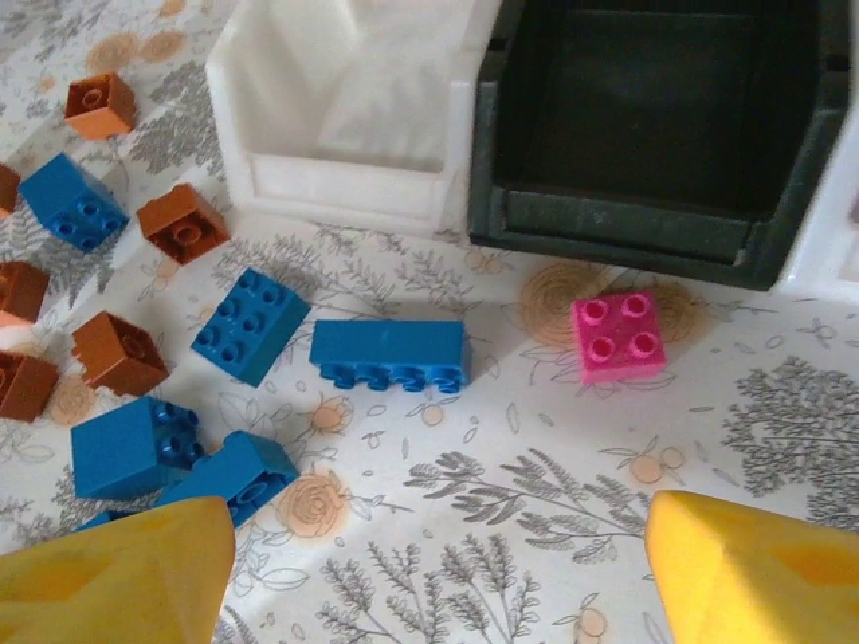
<question>Sideways bump of the pink square brick at x=622, y=345 with the gripper: leading edge is left or right, camera view?</question>
<answer>Right</answer>
<question>For someone facing the lens head-on, which arm, right or left, could reach the pink square brick at x=622, y=345 without crossing their body?</question>
<answer>Left</answer>
